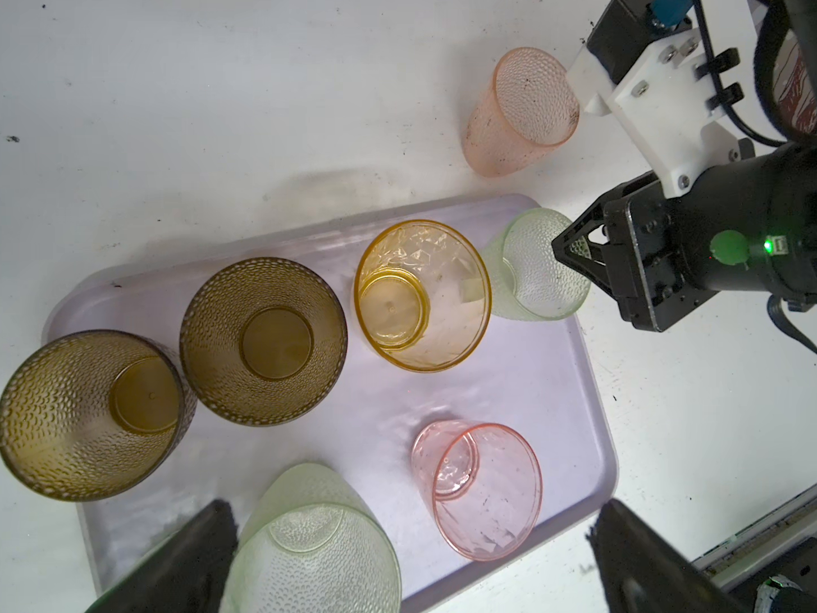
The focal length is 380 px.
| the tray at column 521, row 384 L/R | Right |
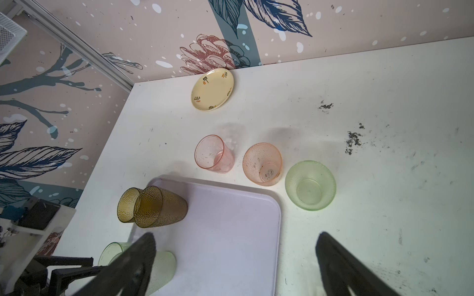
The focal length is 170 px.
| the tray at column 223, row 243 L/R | Left |
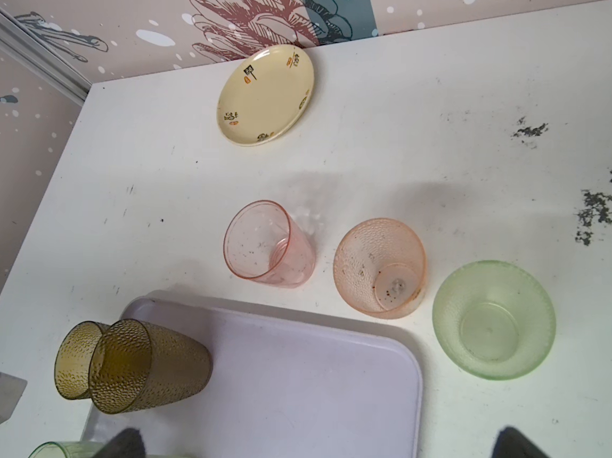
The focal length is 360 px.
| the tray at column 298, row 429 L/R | Left |
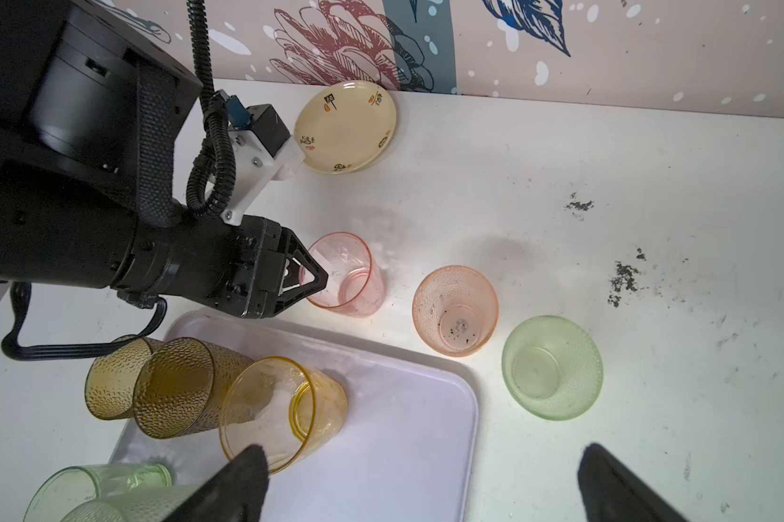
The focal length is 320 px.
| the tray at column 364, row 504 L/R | Left |
